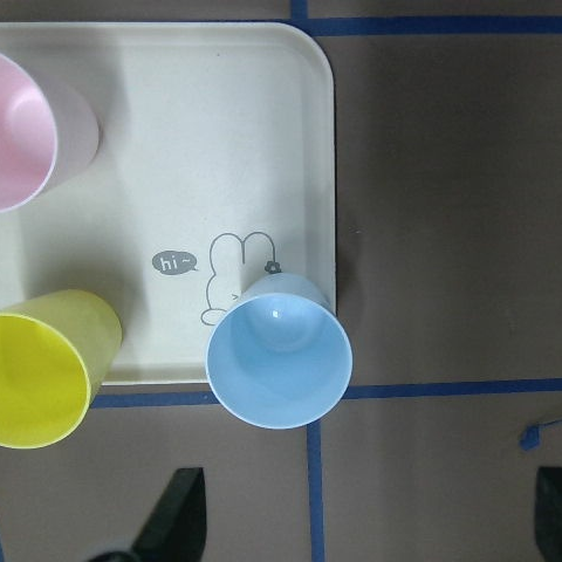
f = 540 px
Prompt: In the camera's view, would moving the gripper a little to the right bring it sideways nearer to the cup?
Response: No

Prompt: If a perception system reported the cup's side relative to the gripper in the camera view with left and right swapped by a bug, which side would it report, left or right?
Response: Right

